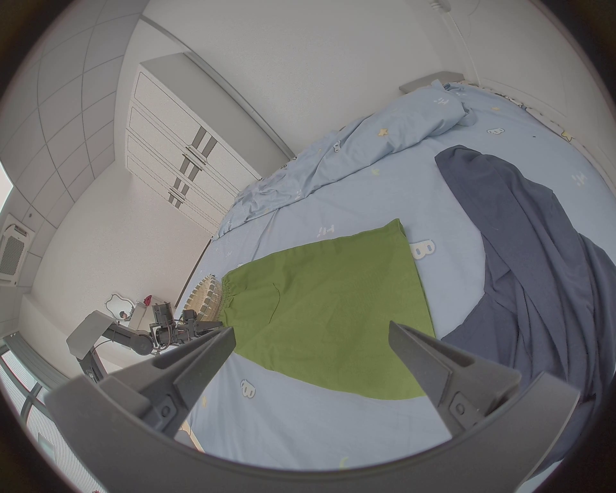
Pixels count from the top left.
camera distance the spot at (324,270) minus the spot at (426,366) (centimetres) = 28.1
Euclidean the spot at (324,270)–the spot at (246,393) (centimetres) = 31.7
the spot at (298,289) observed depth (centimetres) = 34.6
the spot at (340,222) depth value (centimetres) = 40.5
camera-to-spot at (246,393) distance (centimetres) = 27.2
